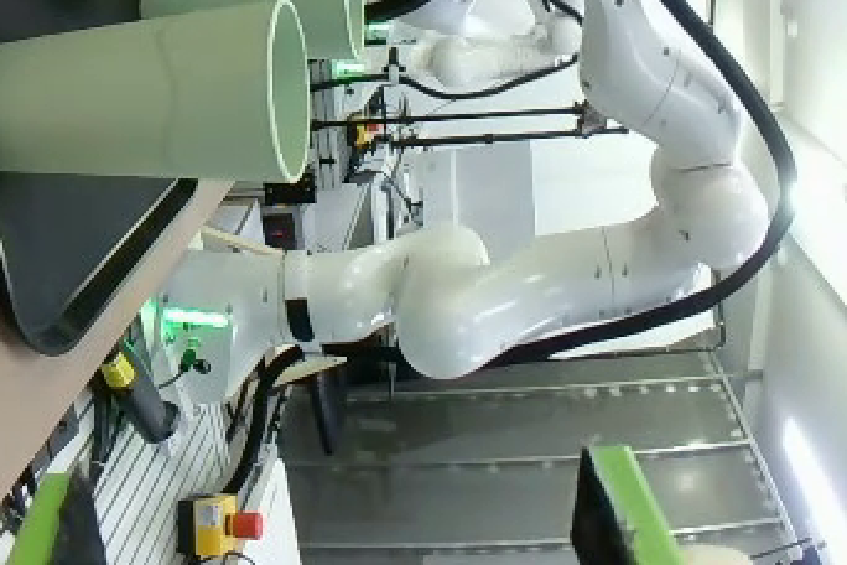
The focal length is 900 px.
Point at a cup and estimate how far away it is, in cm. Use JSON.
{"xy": [194, 92], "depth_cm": 37.8}
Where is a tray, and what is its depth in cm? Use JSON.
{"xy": [68, 239], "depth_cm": 51.5}
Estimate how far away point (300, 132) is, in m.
0.447
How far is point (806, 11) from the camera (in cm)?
355.2
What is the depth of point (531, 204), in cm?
277.6
